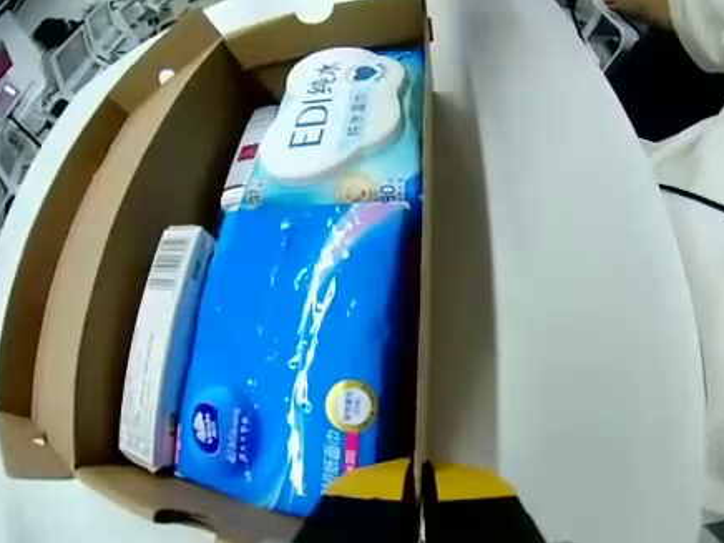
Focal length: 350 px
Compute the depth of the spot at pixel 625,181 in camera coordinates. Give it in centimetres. The distance from the camera to the spot at pixel 625,181 is 18.8 cm.
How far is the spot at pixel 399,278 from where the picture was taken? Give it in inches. In camera coordinates, the spot at pixel 399,278 has a depth of 5.4 in.
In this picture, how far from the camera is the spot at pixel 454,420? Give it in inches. Along the camera's viewing axis, the spot at pixel 454,420 is 6.2 in out.
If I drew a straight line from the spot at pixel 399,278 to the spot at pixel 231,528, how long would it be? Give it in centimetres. As the crow flies, the spot at pixel 399,278 to the spot at pixel 231,528 is 11.3 cm.
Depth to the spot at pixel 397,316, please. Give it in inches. The spot at pixel 397,316 has a depth from the camera of 5.2 in.
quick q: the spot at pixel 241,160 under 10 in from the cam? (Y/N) Y
